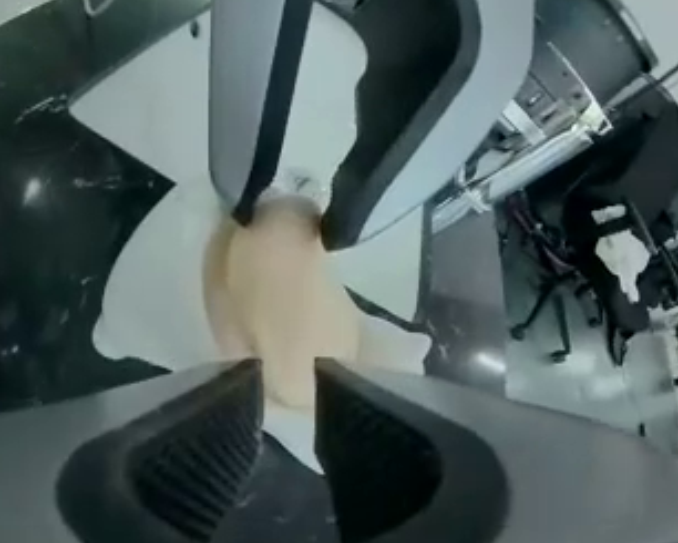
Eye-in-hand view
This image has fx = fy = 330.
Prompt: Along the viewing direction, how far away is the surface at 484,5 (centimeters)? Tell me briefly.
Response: The camera is separated from the surface at 484,5 by 9.1 centimeters.

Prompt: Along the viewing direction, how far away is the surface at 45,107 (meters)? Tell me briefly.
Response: The surface at 45,107 is at a depth of 0.142 meters.

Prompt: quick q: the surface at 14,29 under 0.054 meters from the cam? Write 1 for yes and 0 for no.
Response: 0

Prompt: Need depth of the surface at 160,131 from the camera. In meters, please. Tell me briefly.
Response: The surface at 160,131 appears at a camera distance of 0.196 meters.

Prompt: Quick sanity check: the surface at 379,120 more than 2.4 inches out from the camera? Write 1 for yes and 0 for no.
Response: 1

